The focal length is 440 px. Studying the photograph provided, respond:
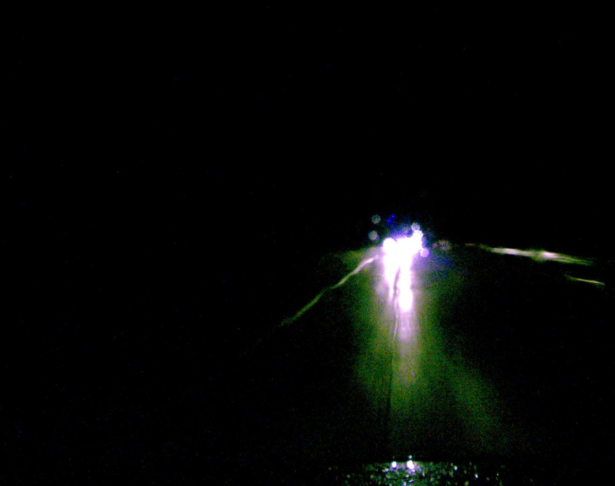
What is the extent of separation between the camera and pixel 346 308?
405 inches

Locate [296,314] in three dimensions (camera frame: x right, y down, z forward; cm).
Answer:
(-5, 144, 922)

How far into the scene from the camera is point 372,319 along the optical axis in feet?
28.3

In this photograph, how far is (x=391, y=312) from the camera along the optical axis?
917 centimetres

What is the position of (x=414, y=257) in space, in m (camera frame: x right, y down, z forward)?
(8.28, 0.99, 30.96)

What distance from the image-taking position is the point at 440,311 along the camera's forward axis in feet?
29.7

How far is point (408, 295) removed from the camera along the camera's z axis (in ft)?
38.4

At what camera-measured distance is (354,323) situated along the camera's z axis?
8.47 metres

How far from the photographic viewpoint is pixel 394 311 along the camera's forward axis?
930cm

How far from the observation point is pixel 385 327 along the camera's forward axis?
25.5 ft

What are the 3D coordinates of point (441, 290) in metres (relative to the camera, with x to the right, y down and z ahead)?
(4.00, 1.35, 11.98)

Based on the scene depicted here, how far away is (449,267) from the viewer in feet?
67.0
